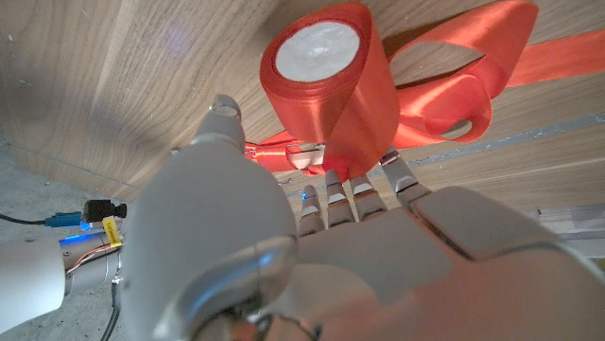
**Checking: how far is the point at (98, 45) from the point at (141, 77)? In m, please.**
0.040 meters

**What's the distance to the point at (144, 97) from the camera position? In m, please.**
0.274 meters

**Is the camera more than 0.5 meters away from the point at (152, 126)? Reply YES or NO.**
NO

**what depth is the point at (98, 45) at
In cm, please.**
21.5 centimeters

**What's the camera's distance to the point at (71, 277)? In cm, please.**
21.7 centimeters

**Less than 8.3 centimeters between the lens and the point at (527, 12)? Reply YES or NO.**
NO

